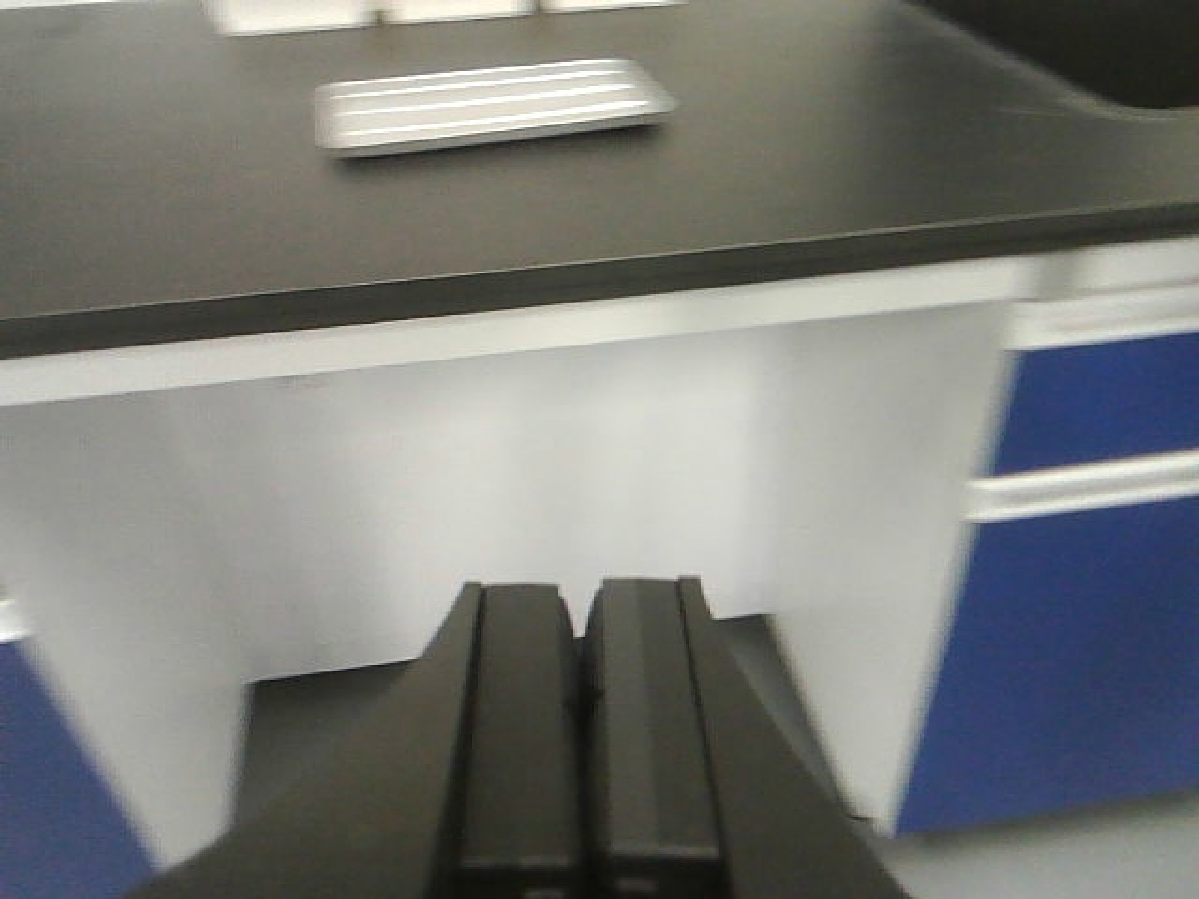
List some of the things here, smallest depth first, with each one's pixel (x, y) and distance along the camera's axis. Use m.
- blue cabinet: [1081, 403], 0.626 m
- silver metal tray: [398, 115], 0.656 m
- blue cabinet: [1070, 669], 0.796 m

